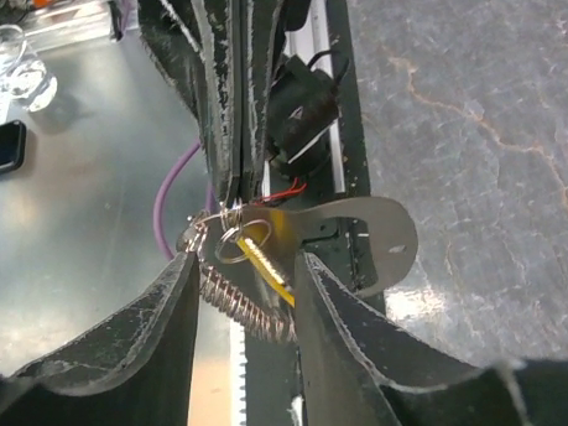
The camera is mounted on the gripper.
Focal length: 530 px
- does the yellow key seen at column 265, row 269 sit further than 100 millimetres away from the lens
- yes
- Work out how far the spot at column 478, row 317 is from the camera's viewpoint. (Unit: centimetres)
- ~50.0 centimetres
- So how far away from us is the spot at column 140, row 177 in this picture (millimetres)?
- ~643 millimetres
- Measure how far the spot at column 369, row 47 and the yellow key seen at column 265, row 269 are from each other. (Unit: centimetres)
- ~54.6 centimetres
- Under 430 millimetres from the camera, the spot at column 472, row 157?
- no
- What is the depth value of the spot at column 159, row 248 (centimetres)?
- ~60.0 centimetres
